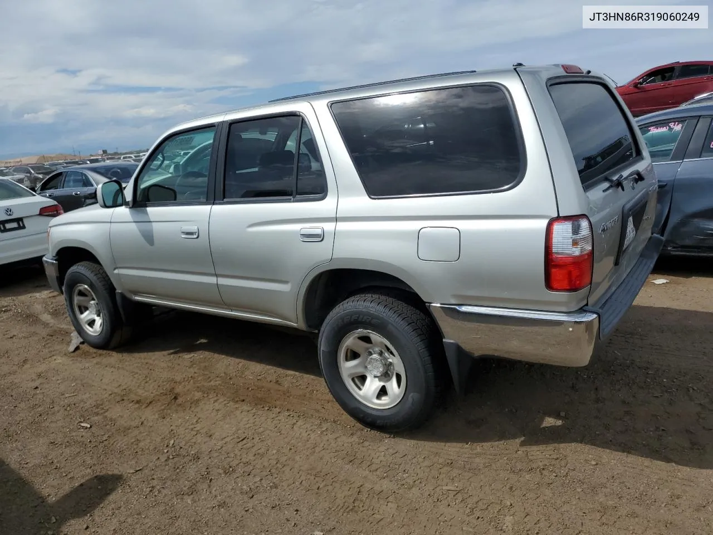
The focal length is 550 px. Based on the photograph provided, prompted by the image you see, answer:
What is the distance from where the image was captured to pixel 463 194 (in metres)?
2.71

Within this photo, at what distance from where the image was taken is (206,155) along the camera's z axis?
3898mm

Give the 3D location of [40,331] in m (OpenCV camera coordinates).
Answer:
(-3.24, 0.66, 5.68)

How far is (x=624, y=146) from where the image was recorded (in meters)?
3.49

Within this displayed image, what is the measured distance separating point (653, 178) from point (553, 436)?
6.07 ft

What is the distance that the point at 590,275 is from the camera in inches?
100

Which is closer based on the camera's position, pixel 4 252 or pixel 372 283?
pixel 372 283

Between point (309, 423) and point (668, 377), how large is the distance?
7.67 feet

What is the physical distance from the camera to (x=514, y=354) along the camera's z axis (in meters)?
2.74

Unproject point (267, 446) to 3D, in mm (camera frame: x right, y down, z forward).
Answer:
(-528, 1055, 3270)

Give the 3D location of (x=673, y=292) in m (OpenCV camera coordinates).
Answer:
(2.97, 0.23, 5.20)

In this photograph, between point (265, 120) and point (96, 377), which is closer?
point (265, 120)

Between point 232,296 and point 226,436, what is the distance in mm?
930

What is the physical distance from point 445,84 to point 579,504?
7.00 feet

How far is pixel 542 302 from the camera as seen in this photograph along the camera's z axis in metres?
2.57

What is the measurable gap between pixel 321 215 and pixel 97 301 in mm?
2643

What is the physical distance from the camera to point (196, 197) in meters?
3.91

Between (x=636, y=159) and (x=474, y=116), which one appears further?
(x=636, y=159)

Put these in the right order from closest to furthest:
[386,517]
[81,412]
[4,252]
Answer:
1. [386,517]
2. [81,412]
3. [4,252]

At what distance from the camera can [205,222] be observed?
376 centimetres

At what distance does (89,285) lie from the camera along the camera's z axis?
475 centimetres

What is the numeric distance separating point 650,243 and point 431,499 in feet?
7.55

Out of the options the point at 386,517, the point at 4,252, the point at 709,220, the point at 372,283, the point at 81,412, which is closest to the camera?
the point at 386,517
